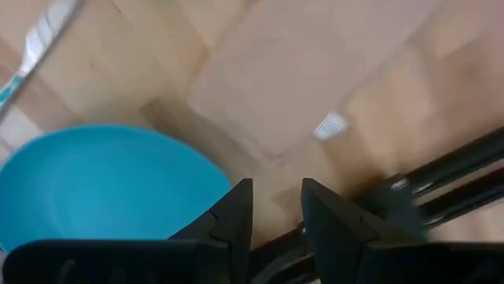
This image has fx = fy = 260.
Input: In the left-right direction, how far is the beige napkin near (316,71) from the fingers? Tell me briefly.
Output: For the beige napkin near (316,71): 44 mm to the right.
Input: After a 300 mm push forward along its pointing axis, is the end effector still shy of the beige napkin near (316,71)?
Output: no
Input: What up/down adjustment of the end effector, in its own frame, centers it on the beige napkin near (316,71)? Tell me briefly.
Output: A correction of 36 mm up.
